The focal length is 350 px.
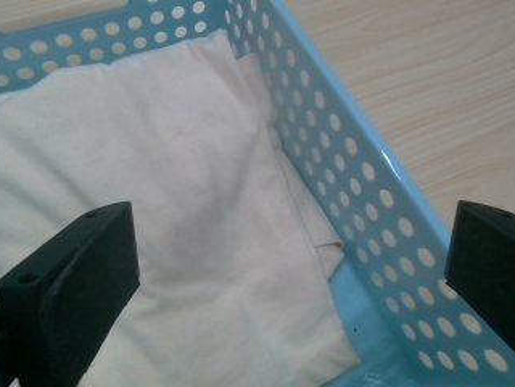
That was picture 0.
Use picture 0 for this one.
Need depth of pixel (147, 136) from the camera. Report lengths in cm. 18.7 cm
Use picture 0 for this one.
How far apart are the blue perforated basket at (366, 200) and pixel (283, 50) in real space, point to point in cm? 9.4 cm
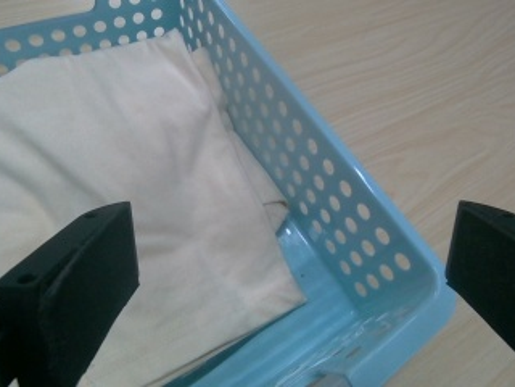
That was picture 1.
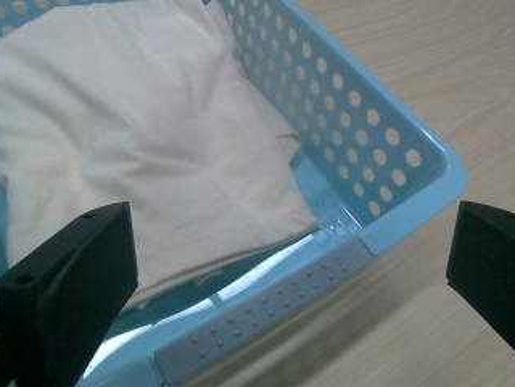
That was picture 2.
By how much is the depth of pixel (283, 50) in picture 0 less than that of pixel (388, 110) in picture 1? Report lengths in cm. 12.4 cm
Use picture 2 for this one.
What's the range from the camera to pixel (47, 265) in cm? 6.3 cm
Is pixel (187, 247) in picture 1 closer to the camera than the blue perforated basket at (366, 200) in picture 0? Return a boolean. false
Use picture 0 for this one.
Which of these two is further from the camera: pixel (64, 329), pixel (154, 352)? pixel (154, 352)
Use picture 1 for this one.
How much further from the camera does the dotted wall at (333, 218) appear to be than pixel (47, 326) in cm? 14.4 cm
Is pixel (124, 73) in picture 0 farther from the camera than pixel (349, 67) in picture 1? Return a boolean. false
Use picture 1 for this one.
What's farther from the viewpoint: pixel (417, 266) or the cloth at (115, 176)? the cloth at (115, 176)
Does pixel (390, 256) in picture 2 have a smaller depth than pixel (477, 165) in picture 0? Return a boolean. true
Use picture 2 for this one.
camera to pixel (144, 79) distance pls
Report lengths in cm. 22.1 cm
